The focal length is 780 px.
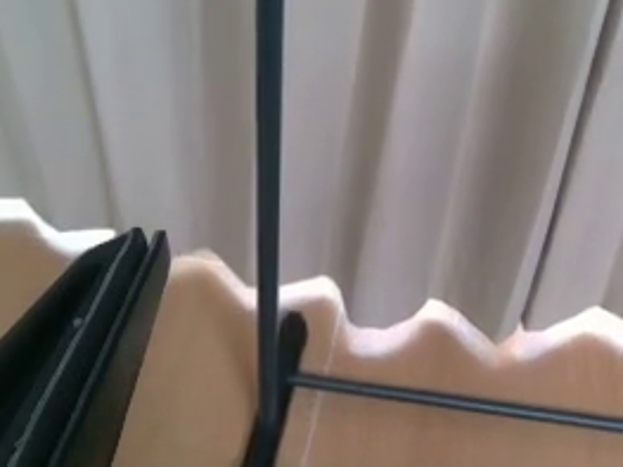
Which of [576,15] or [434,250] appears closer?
[576,15]

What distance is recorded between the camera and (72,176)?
1.23 meters

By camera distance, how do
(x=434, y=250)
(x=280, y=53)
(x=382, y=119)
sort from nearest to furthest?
(x=280, y=53), (x=382, y=119), (x=434, y=250)

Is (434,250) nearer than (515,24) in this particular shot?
No

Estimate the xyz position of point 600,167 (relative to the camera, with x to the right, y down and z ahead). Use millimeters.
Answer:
(367, -84, 962)

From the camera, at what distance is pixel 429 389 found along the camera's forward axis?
107.9 cm

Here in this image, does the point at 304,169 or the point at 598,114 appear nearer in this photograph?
the point at 598,114

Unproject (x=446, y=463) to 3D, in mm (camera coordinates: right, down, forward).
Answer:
(175, 298, 979)

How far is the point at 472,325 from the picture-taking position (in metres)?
1.17

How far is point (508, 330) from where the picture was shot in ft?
3.74

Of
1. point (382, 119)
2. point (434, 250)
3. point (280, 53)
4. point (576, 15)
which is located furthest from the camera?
point (434, 250)

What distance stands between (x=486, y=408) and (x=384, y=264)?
0.25 metres

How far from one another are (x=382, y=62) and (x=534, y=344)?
499 millimetres

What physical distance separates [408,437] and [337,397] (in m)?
0.12

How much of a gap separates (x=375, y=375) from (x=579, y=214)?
362 mm

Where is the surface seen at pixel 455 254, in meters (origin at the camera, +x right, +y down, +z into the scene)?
(0.213, 0.032, 1.127)

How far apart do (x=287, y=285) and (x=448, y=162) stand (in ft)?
1.11

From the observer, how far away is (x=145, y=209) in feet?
3.94

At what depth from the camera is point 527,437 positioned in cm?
101.5

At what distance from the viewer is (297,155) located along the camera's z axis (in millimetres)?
1066

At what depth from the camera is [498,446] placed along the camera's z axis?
1000mm

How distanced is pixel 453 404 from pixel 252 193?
0.41m

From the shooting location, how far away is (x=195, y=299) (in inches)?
48.19
